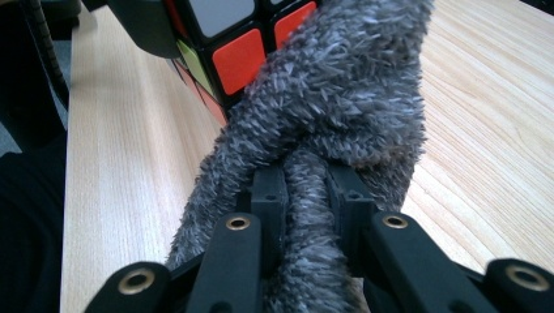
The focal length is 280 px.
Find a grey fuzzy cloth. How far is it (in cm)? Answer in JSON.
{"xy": [327, 123], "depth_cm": 9.0}
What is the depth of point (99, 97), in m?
0.255
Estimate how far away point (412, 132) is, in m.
0.093
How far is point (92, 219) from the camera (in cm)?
18.2
